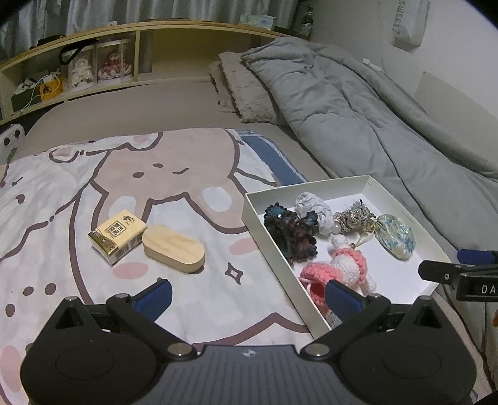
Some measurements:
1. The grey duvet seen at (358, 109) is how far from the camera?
around 58.4 cm
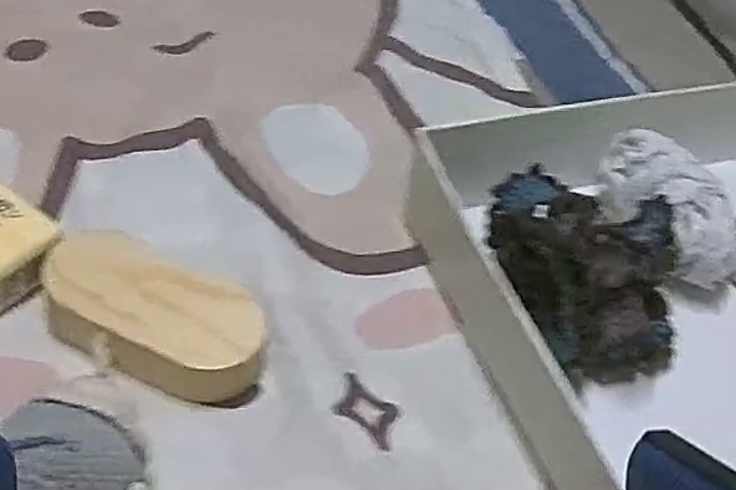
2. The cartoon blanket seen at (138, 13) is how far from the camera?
around 50.7 cm
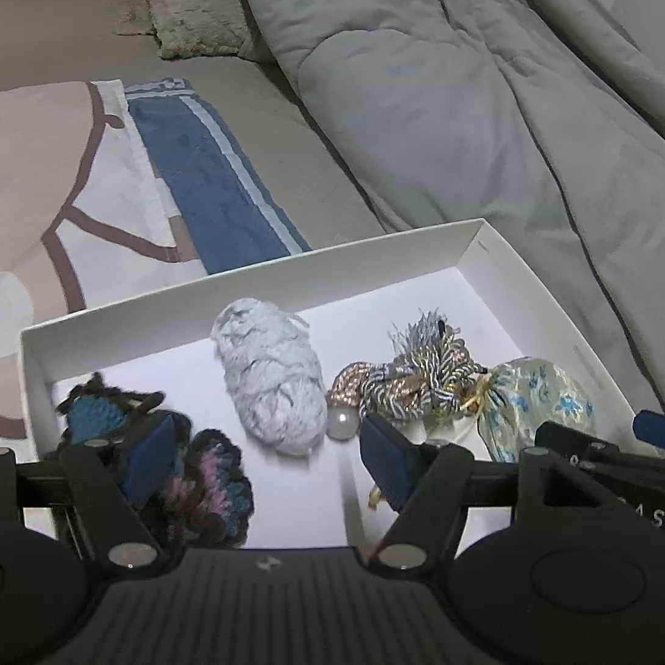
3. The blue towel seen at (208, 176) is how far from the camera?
around 34.1 cm
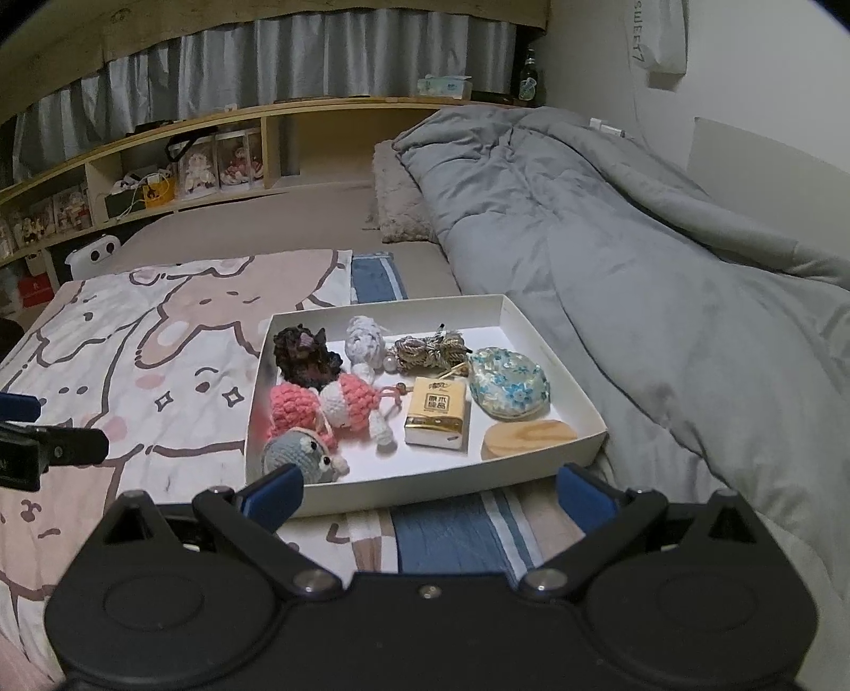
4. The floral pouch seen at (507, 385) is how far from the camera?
around 40.6 cm
